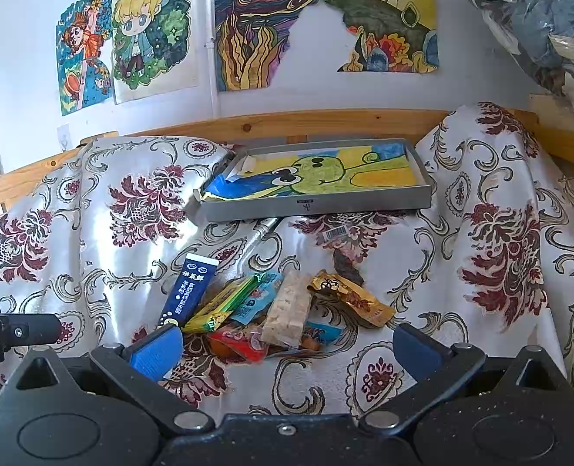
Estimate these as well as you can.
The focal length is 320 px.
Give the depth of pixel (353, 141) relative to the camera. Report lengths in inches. 25.8
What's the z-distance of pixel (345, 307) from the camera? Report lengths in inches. 14.4
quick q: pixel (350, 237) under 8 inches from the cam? No.
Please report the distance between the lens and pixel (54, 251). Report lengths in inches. 16.5
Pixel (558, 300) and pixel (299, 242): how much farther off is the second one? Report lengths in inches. 9.2
